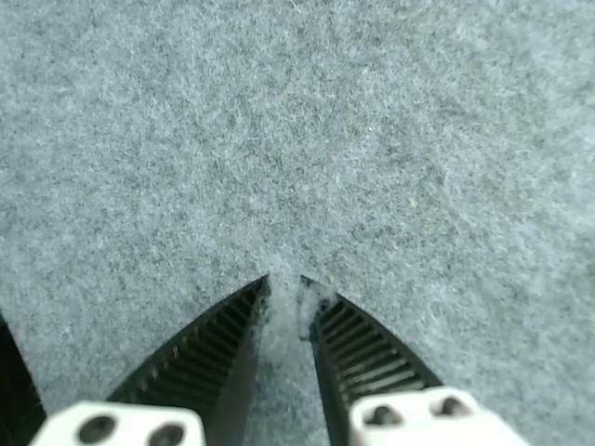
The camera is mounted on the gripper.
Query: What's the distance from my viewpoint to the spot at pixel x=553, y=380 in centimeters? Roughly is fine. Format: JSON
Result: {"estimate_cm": 12}
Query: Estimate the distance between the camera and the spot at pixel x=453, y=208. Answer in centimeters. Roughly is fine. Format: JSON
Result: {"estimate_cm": 12}
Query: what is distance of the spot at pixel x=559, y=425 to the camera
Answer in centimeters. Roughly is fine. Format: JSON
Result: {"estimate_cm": 11}
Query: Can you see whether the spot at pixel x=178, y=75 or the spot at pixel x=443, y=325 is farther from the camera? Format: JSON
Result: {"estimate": "spot at pixel x=178, y=75"}
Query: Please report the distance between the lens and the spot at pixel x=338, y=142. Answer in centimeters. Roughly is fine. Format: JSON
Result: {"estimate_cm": 13}
